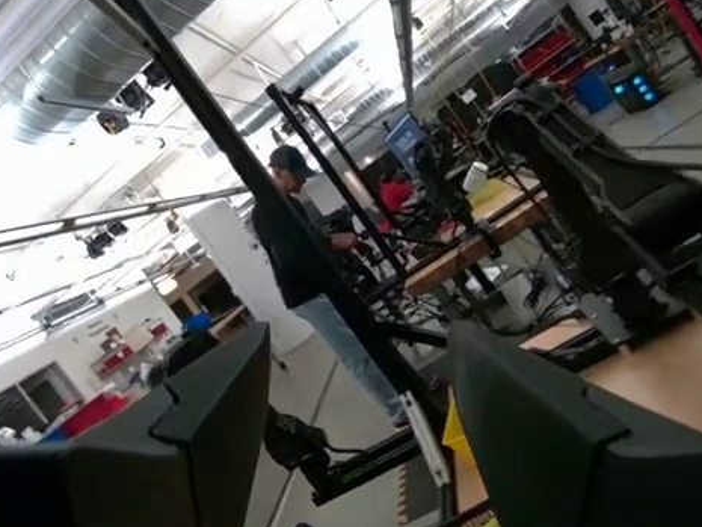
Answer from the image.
**Question:** Distance from camera to pixel [503, 210]: does it exceed 1 meter?
A. No
B. Yes
**Answer:** B

**Question:** depth of pixel [468, 329]
A. 0.10 meters
B. 0.05 meters
**Answer:** A

**Question:** Which is closer to the camera if you compare pixel [106, 255] and pixel [559, 191]?
A. pixel [106, 255]
B. pixel [559, 191]
**Answer:** B

**Question:** Camera-to-pixel [189, 266] range?
A. 3.31 meters
B. 10.00 meters
C. 5.75 meters
**Answer:** C

**Question:** Where along the depth axis is pixel [572, 43], counting from the camera?
A. 12.36 meters
B. 8.10 meters
C. 5.31 meters
D. 3.48 meters
**Answer:** C

**Question:** does pixel [153, 225] sit further than 2 meters away from the lens
A. No
B. Yes
**Answer:** B

**Question:** Determine the distance from pixel [468, 329] to pixel [106, 255].
A. 5.91 meters
B. 12.06 meters
C. 24.59 meters
**Answer:** A

